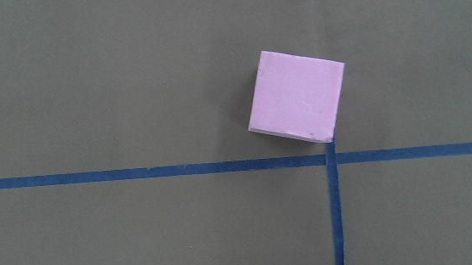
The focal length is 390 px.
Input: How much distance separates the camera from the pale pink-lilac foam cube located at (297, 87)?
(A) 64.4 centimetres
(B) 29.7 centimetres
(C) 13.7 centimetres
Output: B
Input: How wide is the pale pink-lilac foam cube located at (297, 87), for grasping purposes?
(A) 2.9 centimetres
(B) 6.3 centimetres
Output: B
